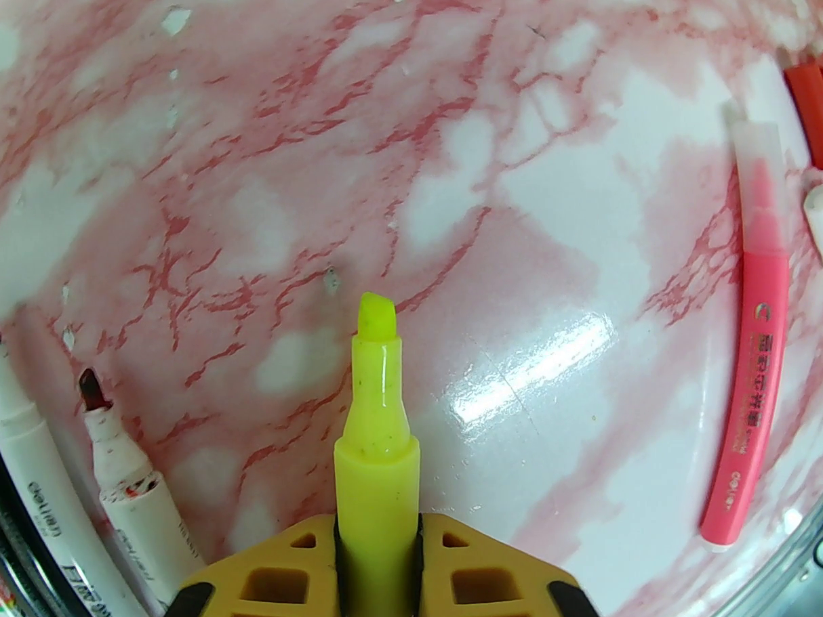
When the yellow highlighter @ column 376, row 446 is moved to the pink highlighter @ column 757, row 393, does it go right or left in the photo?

right

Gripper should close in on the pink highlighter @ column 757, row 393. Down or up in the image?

up

